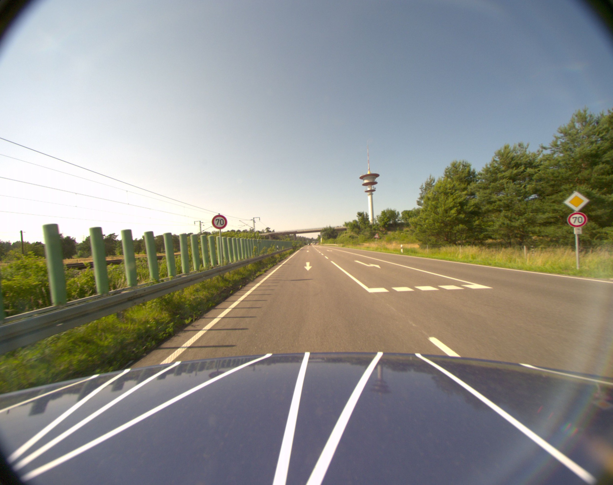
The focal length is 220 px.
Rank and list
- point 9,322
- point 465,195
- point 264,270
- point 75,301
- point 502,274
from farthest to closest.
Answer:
point 465,195 → point 264,270 → point 502,274 → point 75,301 → point 9,322

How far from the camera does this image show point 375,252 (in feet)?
99.2

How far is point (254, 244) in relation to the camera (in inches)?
592

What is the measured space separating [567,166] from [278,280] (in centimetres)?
2547

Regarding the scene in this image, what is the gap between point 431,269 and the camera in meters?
11.9

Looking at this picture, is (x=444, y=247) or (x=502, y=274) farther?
(x=444, y=247)

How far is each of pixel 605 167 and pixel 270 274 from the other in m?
25.8

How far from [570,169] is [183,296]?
29595 millimetres

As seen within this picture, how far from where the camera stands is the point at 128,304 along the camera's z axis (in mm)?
3968

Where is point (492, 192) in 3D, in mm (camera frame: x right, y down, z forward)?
(19771, -5612, 23055)

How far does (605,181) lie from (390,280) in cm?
2116

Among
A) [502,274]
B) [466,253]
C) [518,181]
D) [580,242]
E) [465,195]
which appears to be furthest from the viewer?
[465,195]

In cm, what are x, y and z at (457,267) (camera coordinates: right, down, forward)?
(852, 127, 1219)

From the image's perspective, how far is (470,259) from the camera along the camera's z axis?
52.0ft

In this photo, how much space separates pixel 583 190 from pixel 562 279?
12991 millimetres

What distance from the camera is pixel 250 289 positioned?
7952 mm

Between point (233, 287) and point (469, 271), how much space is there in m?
11.1

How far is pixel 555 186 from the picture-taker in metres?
19.0

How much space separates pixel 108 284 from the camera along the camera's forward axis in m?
6.52

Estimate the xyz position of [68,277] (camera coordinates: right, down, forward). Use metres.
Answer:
(-6.76, 0.92, 6.09)

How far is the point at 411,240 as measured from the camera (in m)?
54.9

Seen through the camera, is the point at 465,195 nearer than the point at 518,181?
No

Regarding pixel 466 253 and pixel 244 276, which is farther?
pixel 466 253
